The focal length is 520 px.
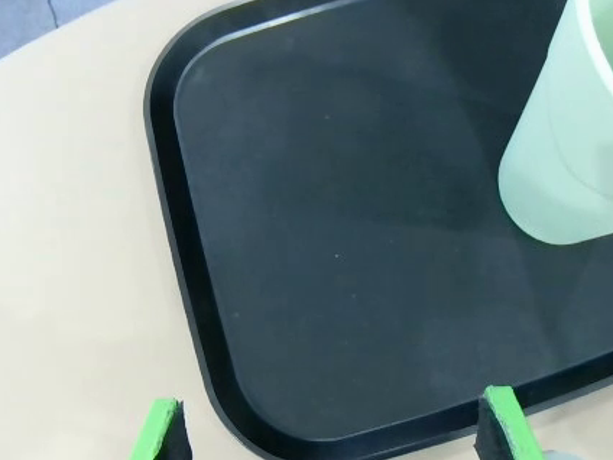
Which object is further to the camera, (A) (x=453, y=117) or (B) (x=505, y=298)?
(A) (x=453, y=117)

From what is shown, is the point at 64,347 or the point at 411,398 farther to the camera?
the point at 64,347

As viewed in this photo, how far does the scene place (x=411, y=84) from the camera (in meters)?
0.283

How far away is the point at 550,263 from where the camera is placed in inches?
10.03

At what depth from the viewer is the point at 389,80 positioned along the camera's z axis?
11.22 inches

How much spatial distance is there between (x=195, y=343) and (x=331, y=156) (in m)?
0.122

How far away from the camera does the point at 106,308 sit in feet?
0.948

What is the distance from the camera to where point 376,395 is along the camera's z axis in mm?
256

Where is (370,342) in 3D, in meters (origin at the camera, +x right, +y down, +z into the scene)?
(0.033, 0.057, 0.261)

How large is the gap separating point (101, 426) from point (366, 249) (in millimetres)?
184

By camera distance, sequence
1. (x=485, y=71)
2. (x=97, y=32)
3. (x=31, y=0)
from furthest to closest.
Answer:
(x=31, y=0) > (x=97, y=32) > (x=485, y=71)

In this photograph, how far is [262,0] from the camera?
295 mm

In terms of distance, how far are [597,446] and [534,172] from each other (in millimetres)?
162

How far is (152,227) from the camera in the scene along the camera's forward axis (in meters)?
0.293

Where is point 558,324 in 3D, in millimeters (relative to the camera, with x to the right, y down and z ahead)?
(132, 48, 249)

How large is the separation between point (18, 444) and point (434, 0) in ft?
1.251

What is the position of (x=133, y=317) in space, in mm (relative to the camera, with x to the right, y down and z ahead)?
(-99, 49, 286)

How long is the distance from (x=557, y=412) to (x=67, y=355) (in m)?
0.283

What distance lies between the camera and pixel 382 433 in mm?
250

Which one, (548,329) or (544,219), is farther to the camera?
(548,329)

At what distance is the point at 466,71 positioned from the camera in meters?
0.280

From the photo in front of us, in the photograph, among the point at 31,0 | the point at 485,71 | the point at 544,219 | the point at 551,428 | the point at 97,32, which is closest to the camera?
the point at 544,219

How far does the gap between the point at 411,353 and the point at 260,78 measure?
0.175 meters
